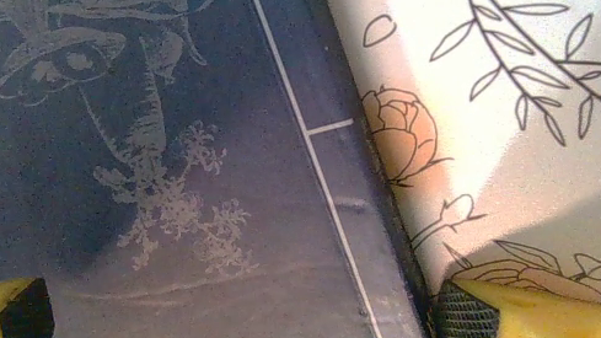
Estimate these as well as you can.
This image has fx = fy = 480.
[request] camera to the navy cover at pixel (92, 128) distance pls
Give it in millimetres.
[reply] 113 mm
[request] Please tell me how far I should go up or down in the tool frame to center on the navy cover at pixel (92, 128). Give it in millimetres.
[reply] 21 mm up
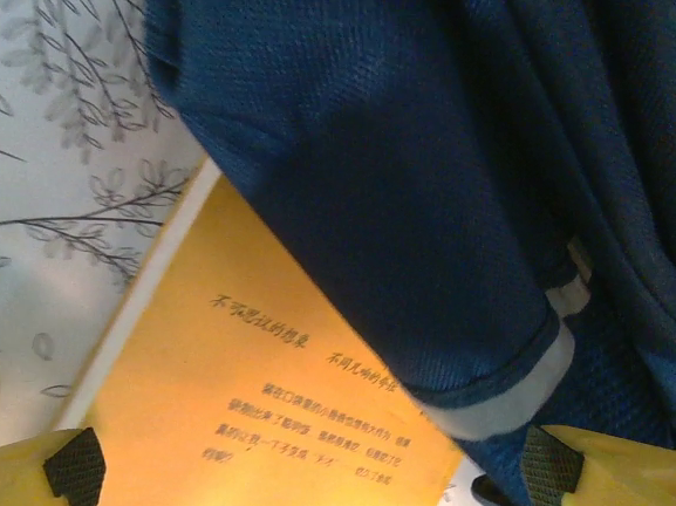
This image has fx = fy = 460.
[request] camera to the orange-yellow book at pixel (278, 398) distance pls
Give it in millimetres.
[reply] 127 mm
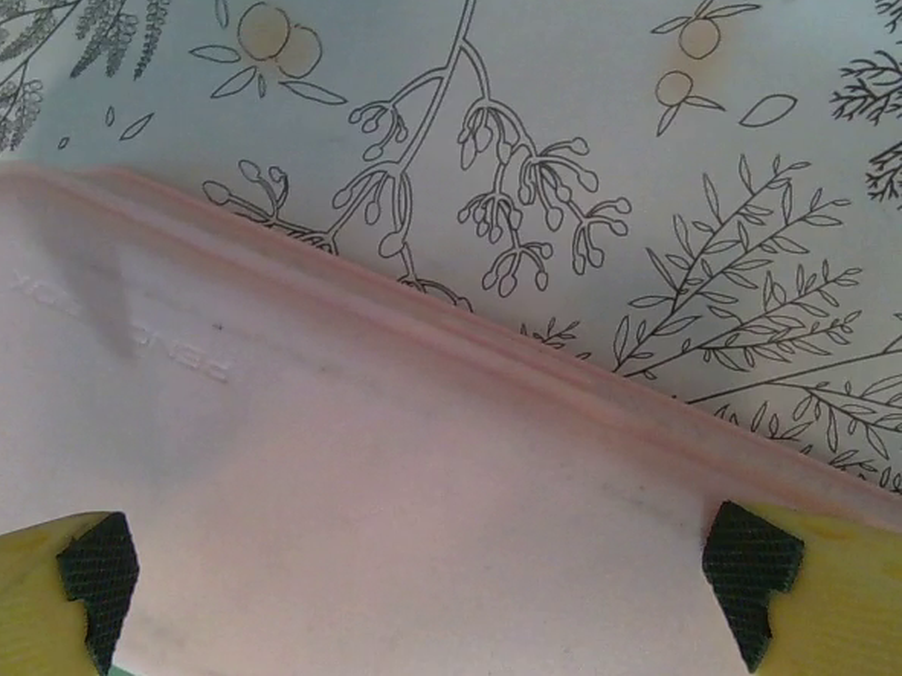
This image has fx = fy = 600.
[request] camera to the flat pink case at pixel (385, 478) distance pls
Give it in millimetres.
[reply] 107 mm
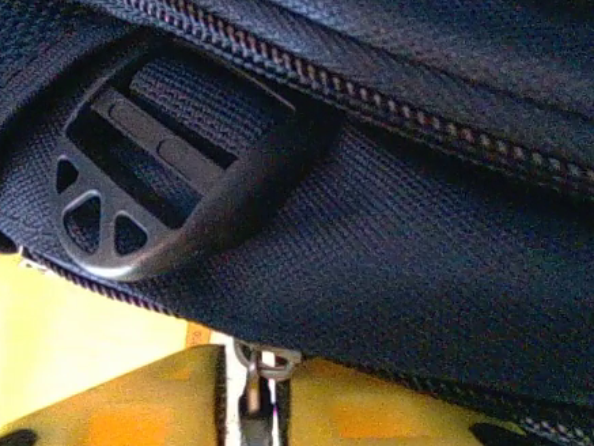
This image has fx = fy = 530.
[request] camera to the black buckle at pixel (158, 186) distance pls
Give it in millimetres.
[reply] 75 mm
